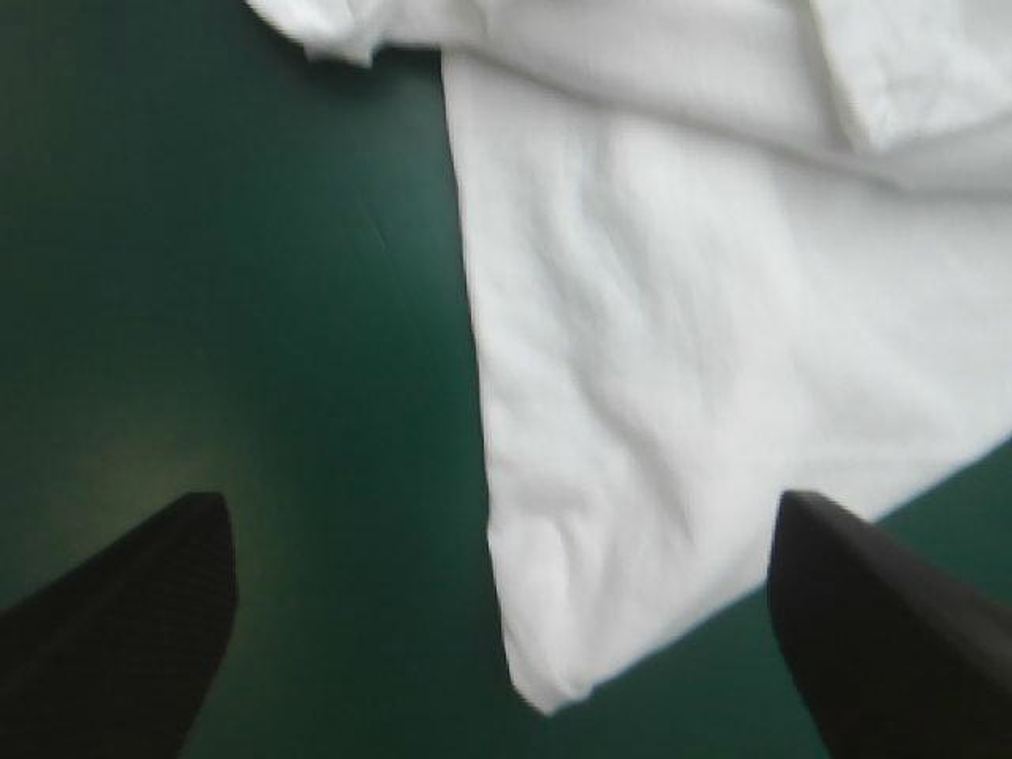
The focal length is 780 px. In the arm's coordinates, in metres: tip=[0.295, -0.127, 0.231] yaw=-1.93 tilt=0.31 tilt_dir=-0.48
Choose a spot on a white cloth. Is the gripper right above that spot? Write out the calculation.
White cloth: pixel (736, 206)
Where the gripper would land: (487, 413)
Gap right in the picture ≈ 0.086 m
Gap up in the picture ≈ 0.067 m
Picture right, in the arm's axes = (cos(yaw), sin(yaw)) = (cos(-1.93), sin(-1.93)) = (-0.352, -0.936)
Picture up, in the arm's axes = (-sin(yaw), cos(yaw)) = (0.936, -0.352)
Move = gap right × picture right + gap up × picture up = 0.086 × (-0.352, -0.936) + 0.067 × (0.936, -0.352) = (0.032, -0.104) m
Target = tip + move = (0.295, -0.127) + (0.032, -0.104) = (0.327, -0.231) m
Distance to move = √(0.032² + (-0.104)²) = 0.109 m
Lined up (within 0.02 m)? 0.109 ≥ 0.02, so no
